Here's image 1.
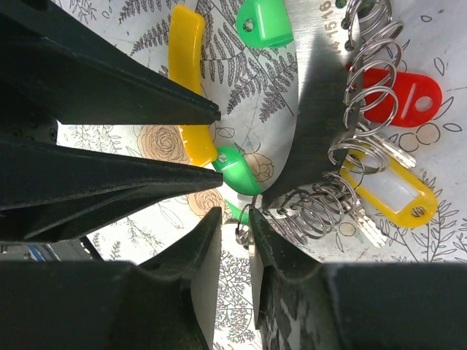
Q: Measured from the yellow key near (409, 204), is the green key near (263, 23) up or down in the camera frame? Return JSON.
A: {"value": "up"}
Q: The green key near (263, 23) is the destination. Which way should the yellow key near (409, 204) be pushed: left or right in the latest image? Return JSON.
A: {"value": "left"}
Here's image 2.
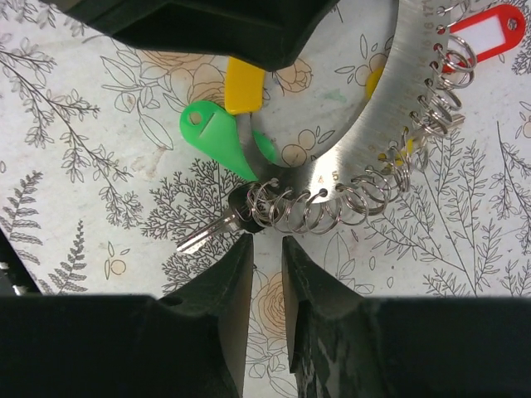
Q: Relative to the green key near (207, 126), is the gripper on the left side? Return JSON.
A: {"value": false}
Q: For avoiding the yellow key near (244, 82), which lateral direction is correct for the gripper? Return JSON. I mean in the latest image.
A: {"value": "right"}
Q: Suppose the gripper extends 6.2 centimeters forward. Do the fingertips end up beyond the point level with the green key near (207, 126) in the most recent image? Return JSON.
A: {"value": true}
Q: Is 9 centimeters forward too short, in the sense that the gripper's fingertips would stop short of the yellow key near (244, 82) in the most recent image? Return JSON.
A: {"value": false}
